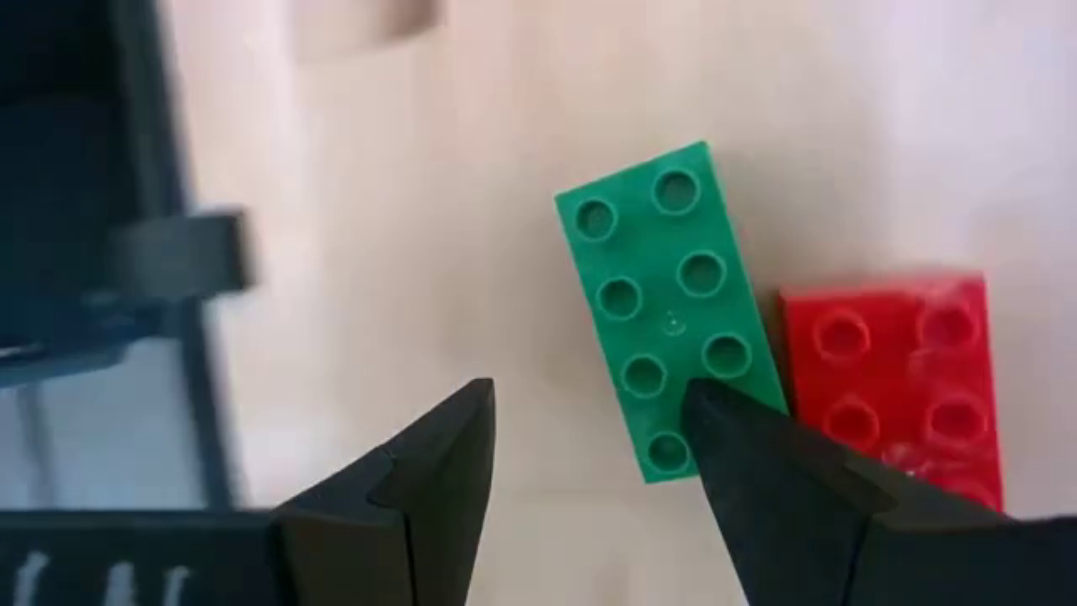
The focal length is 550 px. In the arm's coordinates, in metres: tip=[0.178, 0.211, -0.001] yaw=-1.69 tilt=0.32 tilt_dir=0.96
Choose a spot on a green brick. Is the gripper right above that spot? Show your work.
Green brick: at (673, 312)
Where the gripper would land: (596, 396)
Error right in the image: about 0.015 m
Error up in the image: about 0.020 m
Image right, in the arm's axes = (cos(yaw), sin(yaw)) = (cos(-1.69), sin(-1.69)) = (-0.119, -0.993)
Image up, in the arm's axes = (-sin(yaw), cos(yaw)) = (0.993, -0.119)
Move = error right * image right + error up * image up = 0.015 * (-0.119, -0.993) + 0.020 * (0.993, -0.119) = (0.018, -0.017) m
Target = tip + move = (0.178, 0.211) + (0.018, -0.017) = (0.196, 0.194) m
Distance to move = sqrt(0.018^2 + (-0.017)^2) = 0.025 m
Lined up (within 0.02 m)? 0.025 >= 0.02, so no
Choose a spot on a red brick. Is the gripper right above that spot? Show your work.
Red brick: at (901, 391)
Where the gripper would land: (596, 396)
Error right in the image: about 0.053 m
Error up in the image: about 0.007 m
Image right, in the arm's axes = (cos(yaw), sin(yaw)) = (cos(-1.69), sin(-1.69)) = (-0.119, -0.993)
Image up, in the arm's axes = (-sin(yaw), cos(yaw)) = (0.993, -0.119)
Move = error right * image right + error up * image up = 0.053 * (-0.119, -0.993) + 0.007 * (0.993, -0.119) = (0.001, -0.053) m
Target = tip + move = (0.178, 0.211) + (0.001, -0.053) = (0.179, 0.158) m
Distance to move = sqrt(0.001^2 + (-0.053)^2) = 0.053 m
Lined up (within 0.02 m)? 0.053 >= 0.02, so no
